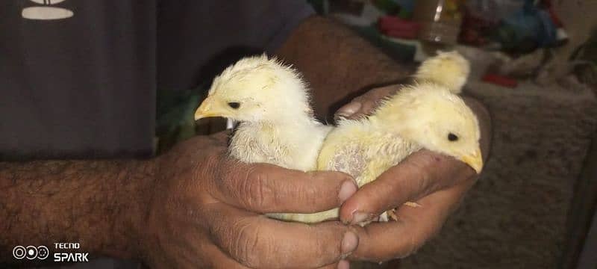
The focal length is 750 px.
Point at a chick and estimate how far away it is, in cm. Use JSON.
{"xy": [400, 137], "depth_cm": 37.7}
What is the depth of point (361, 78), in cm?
54.7
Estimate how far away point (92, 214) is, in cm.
44.2
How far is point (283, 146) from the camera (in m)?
0.375
